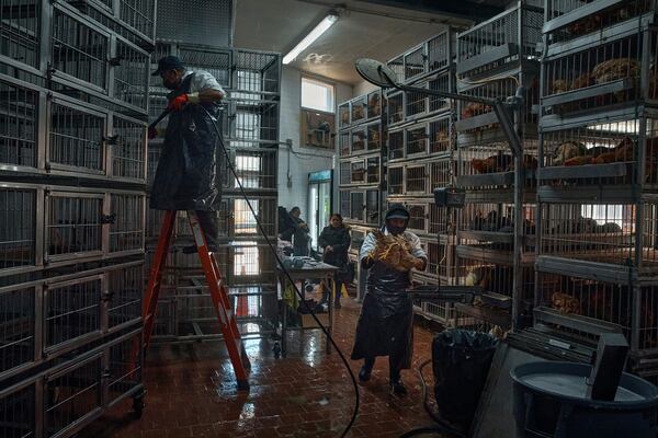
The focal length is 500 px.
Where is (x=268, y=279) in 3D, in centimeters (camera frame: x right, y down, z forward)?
(-70, 70, 577)

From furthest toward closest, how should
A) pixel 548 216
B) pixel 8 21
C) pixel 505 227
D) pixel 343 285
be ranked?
pixel 343 285 > pixel 505 227 > pixel 548 216 > pixel 8 21

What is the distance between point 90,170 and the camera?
302 centimetres

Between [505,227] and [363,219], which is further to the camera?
[363,219]

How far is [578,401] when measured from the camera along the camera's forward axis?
2143mm

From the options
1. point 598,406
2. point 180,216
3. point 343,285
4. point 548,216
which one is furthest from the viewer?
point 343,285

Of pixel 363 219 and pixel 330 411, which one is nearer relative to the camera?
pixel 330 411

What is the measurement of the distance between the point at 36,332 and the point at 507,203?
146 inches

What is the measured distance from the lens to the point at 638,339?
10.1 ft

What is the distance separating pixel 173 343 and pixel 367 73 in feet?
11.7

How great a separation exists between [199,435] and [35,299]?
1555 mm

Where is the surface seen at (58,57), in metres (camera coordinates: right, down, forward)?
(-1.65, -0.99, 3.07)

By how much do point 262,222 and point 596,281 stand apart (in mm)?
3501

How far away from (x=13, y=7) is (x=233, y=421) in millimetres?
2991

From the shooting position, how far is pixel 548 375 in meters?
2.73

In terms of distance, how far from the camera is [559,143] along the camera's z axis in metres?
3.63

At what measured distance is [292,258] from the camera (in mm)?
5633

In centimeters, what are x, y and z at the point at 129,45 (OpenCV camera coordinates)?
(-136, -118, 343)

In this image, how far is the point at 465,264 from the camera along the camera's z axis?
17.9 ft

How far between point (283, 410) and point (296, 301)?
1.77 meters

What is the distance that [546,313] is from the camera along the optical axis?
11.7 ft

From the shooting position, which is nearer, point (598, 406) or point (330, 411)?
point (598, 406)

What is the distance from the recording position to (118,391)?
11.7ft
